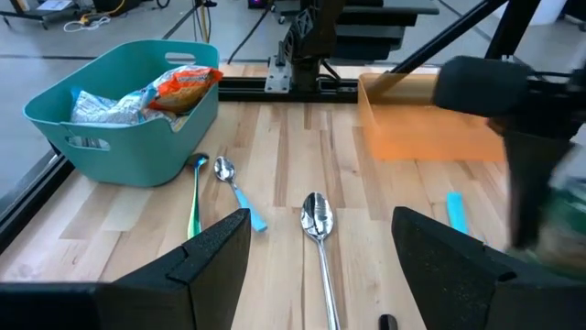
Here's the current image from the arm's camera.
Estimate how much forward motion is left before the fingertips draw level with the teal bin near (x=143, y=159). Tell me briefly.
Answer: 10.5 inches.
need to line the fingers up with the teal bin, which way, left or right? Tell me briefly.
Answer: Left, I think.
